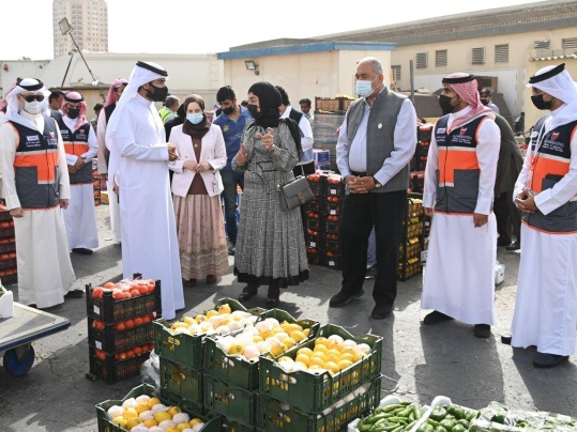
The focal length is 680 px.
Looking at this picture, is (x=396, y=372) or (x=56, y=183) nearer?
(x=396, y=372)

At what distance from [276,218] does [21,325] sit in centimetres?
265

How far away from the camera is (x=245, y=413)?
408 cm

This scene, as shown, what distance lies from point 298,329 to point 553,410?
1968 millimetres

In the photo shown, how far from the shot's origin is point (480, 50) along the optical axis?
107 feet

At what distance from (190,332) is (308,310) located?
2.86 metres

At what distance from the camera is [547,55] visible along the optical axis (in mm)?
22658

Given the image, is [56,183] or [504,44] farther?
[504,44]

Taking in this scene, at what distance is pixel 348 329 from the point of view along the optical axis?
656cm

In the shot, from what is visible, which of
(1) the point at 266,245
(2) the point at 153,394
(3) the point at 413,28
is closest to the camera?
(2) the point at 153,394

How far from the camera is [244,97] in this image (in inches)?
1108

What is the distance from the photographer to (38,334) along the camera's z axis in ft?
17.7

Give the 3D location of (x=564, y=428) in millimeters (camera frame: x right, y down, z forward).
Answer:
(1450, 1115, 3537)

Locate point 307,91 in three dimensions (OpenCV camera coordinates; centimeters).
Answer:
(70, -454, 2469)

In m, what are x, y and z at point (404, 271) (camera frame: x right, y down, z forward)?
(1.40, 0.67, 8.21)

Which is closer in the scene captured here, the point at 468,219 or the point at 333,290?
the point at 468,219

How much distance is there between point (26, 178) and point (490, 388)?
4880 mm

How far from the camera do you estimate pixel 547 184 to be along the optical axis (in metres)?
5.53

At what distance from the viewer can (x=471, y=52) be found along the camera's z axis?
108ft

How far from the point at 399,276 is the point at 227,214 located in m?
2.71

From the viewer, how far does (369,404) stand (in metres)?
4.24

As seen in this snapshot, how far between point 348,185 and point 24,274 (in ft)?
11.5

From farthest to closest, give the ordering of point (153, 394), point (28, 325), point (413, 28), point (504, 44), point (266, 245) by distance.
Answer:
point (413, 28) > point (504, 44) > point (266, 245) > point (28, 325) > point (153, 394)
